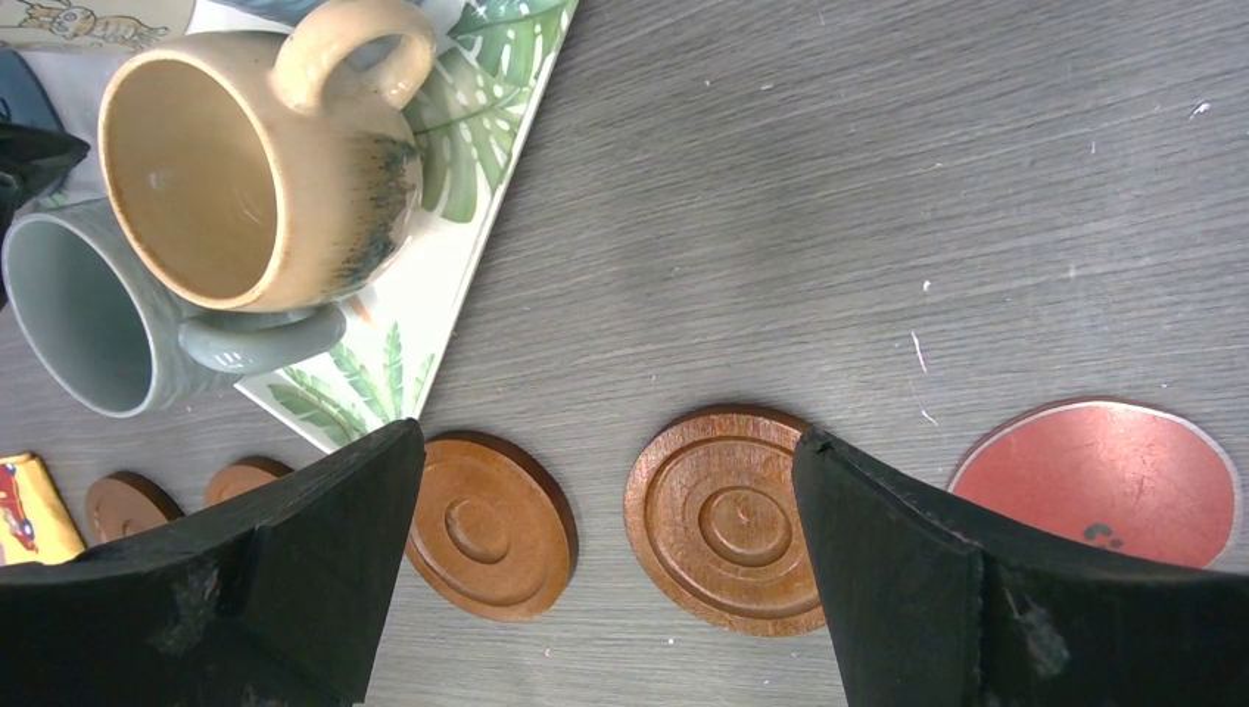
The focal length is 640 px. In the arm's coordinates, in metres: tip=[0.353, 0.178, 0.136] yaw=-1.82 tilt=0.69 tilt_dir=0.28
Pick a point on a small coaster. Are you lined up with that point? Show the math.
Small coaster: pixel (1099, 470)
Where the gripper would land if lowered vertically: (724, 324)
Gap right in the image ≈ 0.137 m
Gap up in the image ≈ -0.041 m
Image right, in the arm's axes = (cos(yaw), sin(yaw)) = (cos(-1.82), sin(-1.82)) = (-0.247, -0.969)
Image up, in the arm's axes = (-sin(yaw), cos(yaw)) = (0.969, -0.247)
Move = gap right × image right + gap up × image up = 0.137 × (-0.247, -0.969) + (-0.041) × (0.969, -0.247) = (-0.074, -0.123) m
New position = tip + move = (0.353, 0.178) + (-0.074, -0.123) = (0.279, 0.055) m
Distance to move = √((-0.074)² + (-0.123)²) = 0.144 m
Lined up (within 0.02 m)? 0.144 ≥ 0.02, so no
